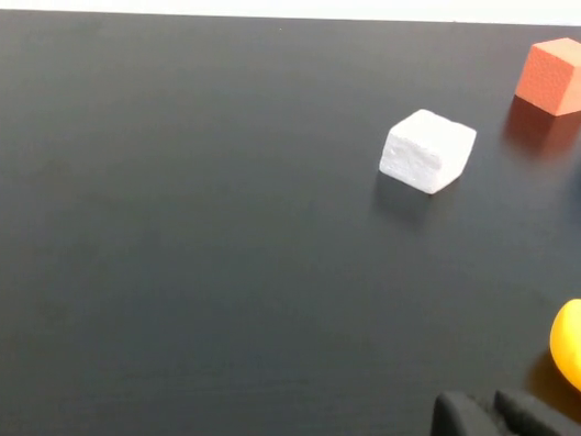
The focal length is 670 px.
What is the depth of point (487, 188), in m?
0.381
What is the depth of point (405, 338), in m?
0.280
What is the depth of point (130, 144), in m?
0.393
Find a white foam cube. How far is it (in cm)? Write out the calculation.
Position in the image: (427, 149)
Endpoints: (388, 135), (464, 167)
Apparent span = sqrt((464 - 388)**2 + (167 - 135)**2) = 82 px
Real span ~ 4.8 cm
Depth = focal length * real span / apparent span = 670 * 4.8 / 82 = 39.2 cm
